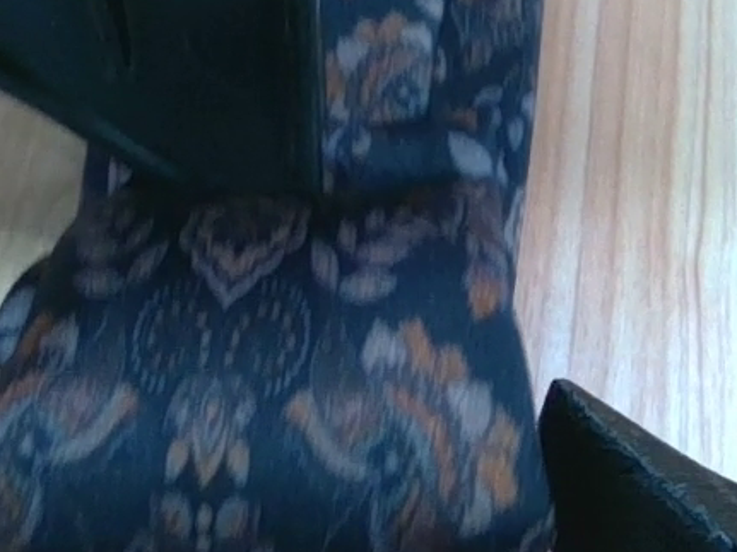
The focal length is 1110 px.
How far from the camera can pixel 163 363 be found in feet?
0.399

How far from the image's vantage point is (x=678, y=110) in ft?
0.601

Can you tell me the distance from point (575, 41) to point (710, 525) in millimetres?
103

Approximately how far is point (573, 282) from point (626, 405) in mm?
20

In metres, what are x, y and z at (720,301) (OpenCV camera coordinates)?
(0.053, 0.004, 0.175)

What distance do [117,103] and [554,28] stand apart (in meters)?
0.086

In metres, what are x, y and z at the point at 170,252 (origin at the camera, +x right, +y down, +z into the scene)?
(-0.024, -0.003, 0.130)

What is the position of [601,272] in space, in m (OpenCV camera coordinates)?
(0.035, -0.001, 0.174)

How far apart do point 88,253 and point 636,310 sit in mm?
85

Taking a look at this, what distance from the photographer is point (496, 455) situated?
11.9 cm

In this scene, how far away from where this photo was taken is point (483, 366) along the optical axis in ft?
0.407

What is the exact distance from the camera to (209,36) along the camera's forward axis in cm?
11.7

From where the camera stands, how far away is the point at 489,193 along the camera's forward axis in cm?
14.3

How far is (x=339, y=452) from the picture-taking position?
0.119 meters

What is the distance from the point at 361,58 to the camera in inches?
5.96

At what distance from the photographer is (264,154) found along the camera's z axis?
0.130m
